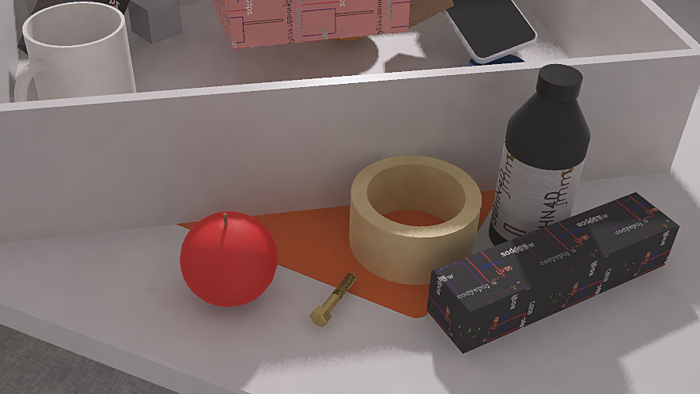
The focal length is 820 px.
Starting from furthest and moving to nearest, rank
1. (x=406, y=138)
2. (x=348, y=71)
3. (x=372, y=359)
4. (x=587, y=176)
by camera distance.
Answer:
(x=348, y=71)
(x=587, y=176)
(x=406, y=138)
(x=372, y=359)

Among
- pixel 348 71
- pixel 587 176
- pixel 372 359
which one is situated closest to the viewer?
pixel 372 359

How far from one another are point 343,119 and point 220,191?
0.12 m

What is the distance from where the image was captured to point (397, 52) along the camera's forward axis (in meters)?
0.89

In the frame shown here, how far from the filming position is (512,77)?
25.07 inches

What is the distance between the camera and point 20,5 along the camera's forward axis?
890 millimetres

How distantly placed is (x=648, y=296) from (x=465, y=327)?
0.528 feet

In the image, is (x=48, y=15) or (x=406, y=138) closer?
(x=406, y=138)

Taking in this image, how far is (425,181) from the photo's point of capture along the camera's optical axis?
66.2cm

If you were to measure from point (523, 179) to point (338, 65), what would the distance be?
325 millimetres

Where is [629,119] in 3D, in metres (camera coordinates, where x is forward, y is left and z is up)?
(0.688, -0.235, 0.065)

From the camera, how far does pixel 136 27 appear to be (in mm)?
895

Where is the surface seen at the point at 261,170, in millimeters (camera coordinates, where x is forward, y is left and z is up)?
(645, 70, 21)

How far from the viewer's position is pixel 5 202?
0.62m

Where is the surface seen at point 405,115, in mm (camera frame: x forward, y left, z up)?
(639, -43, 64)

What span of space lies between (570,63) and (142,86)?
0.42m

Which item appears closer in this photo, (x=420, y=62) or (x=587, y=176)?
(x=587, y=176)

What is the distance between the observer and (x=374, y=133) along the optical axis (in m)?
0.64

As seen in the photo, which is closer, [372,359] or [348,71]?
[372,359]

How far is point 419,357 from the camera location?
0.56 meters

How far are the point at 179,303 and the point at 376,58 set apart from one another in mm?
390

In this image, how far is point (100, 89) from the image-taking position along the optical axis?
2.319 ft

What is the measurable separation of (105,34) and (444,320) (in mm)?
417
